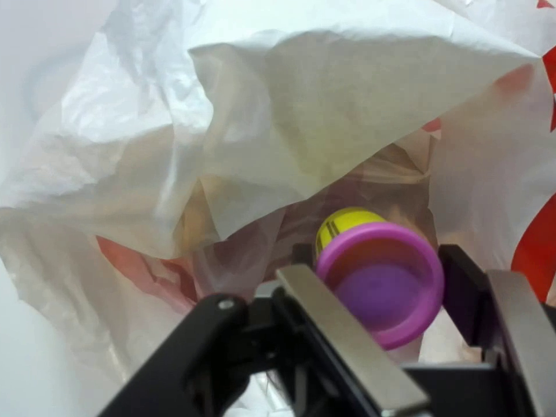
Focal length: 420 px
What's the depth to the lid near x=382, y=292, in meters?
0.155
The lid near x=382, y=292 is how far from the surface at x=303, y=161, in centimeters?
6.7
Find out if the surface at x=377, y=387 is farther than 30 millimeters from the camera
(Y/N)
Y.
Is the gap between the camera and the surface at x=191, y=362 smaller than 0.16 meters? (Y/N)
Y.
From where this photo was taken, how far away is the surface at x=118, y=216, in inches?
8.6
